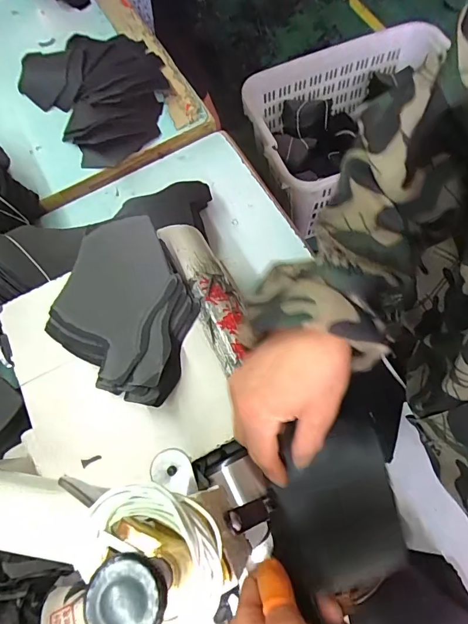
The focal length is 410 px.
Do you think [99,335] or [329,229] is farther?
[99,335]

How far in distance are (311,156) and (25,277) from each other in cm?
118.6

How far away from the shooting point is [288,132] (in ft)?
4.67

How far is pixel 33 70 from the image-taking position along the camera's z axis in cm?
69.8

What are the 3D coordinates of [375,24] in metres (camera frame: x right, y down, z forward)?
(0.776, -1.575, 2.265)

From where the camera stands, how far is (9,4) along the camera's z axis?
2.489 ft

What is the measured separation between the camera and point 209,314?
0.39 metres

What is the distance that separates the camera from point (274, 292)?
32.7cm

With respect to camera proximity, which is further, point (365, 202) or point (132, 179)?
point (132, 179)

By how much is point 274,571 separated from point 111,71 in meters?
0.70

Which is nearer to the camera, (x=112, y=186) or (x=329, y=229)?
(x=329, y=229)

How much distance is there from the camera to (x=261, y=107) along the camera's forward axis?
1.39 m

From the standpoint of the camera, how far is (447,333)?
37.9cm

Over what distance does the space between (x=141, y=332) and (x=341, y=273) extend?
184mm

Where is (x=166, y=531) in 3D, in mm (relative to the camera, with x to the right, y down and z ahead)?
(-27, 89, 167)

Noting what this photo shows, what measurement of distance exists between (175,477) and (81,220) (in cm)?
43.5

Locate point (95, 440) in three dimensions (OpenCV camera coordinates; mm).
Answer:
(-120, 110, 357)

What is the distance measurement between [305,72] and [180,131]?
3.122 ft

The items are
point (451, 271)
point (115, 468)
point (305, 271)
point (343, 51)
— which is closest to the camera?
point (305, 271)

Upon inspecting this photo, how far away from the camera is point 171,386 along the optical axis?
1.186 feet

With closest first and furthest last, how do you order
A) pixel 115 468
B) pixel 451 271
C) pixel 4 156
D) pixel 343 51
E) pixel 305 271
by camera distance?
pixel 305 271
pixel 115 468
pixel 451 271
pixel 4 156
pixel 343 51

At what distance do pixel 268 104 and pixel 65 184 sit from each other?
997mm

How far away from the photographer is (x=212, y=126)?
65.8cm
